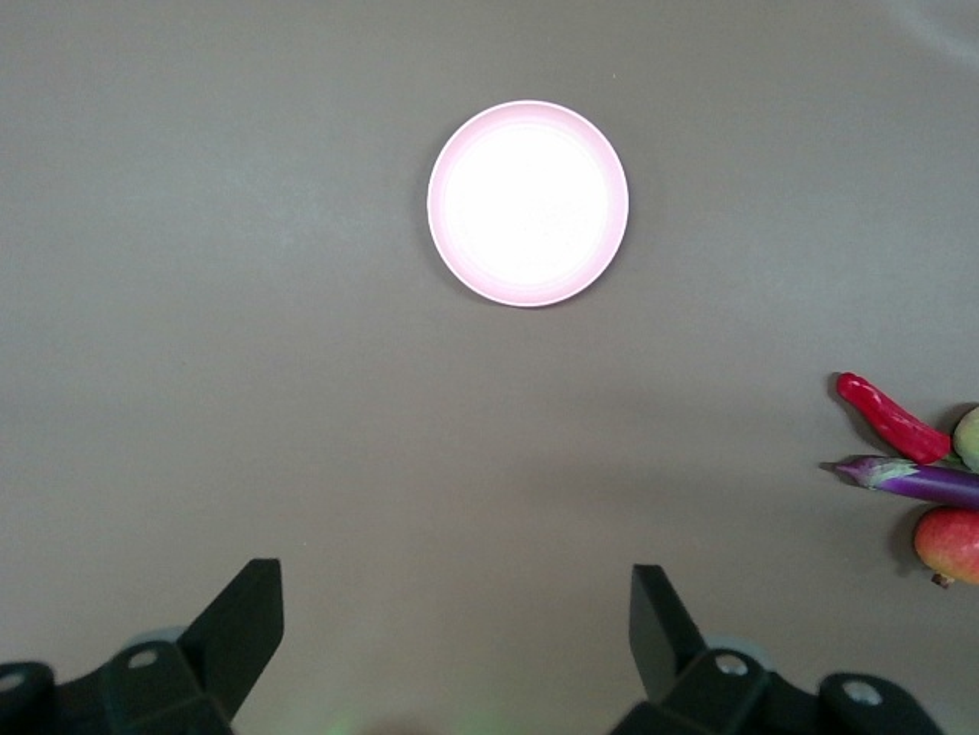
### Estimate how far from the lens the pink plate at column 528, row 192 is. (Unit: mm) Roughly is fine.
604 mm.

### Estimate how far from the lens the red chili pepper at column 906, row 432 is. (Unit: mm) Roughly is fine.
619 mm.

### For the pink plate at column 528, row 192, is its width over 90 mm? Answer yes or no.
Yes.

### distance from the red chili pepper at column 906, row 432 to the pink plate at column 528, row 192? (Unit: mm) Roughly is fine.
469 mm.

